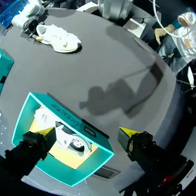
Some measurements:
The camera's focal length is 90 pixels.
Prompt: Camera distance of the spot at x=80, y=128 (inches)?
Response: 11.3

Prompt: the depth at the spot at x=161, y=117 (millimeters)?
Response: 432

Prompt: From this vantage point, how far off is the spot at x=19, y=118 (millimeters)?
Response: 225

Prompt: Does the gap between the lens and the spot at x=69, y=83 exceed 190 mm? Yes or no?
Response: Yes

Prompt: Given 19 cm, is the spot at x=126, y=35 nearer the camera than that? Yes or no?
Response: No

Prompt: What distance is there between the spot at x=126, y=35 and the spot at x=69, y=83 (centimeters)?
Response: 45.2

